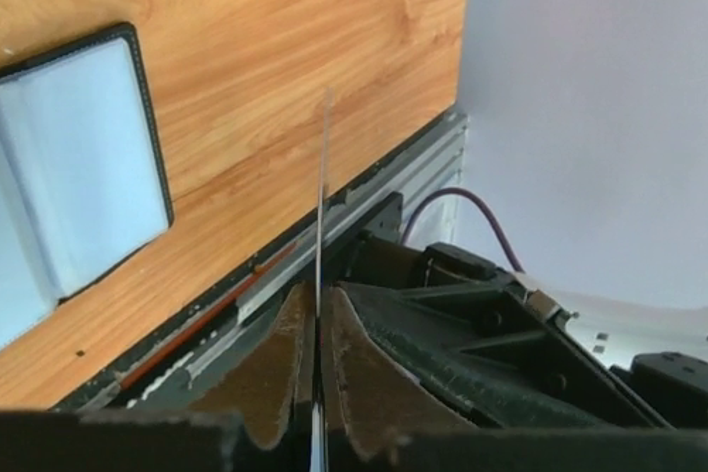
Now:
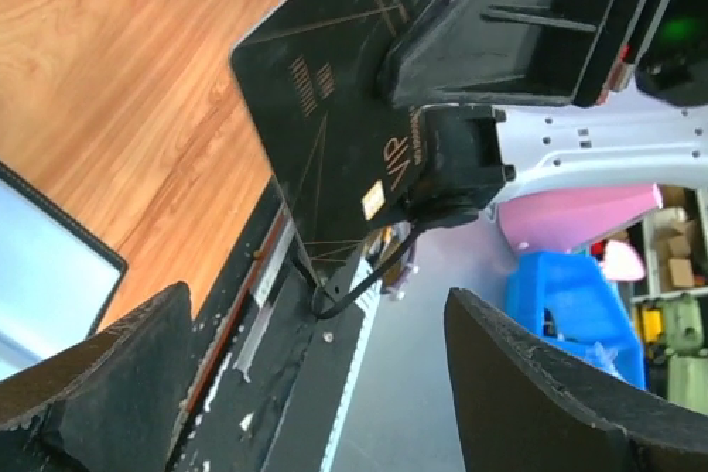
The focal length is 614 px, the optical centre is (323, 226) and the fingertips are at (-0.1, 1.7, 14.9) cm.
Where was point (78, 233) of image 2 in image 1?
[158, 164]
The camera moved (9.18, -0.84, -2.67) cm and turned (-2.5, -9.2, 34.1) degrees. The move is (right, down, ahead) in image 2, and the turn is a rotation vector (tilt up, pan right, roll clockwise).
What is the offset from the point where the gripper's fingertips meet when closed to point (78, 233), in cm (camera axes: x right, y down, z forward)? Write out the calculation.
Match in image 1: (158, 164)
Lens distortion: small
With the camera's turn undone = (158, 164) rotated by (2.5, 9.2, -34.1) degrees = (241, 213)
Disparity in x = 241 - 78 = 163 px
Pixels from centre = 241 - 323 = -82 px
Depth = (focal length · move right - pixels from centre · move ahead) / disparity = (614 · 9.18 - (-82) · (-2.67)) / 163 = (5636.52 - 218.94) / 163 = 5417.58 / 163 = 33.2 cm
Right of the camera = (x - centre x) · depth / focal length = (78 - 323) · 33.2 / 614 = -13.2 cm
Down from the camera = (y - centre y) · depth / focal length = (233 - 226) · 33.2 / 614 = 0.4 cm
Offset = (right, down, depth) - fingertips = (-13.2, 0.4, 33.2) - (-0.1, 1.7, 14.9) = (-13.1, -1.3, 18.3) cm
Between the fingers? no
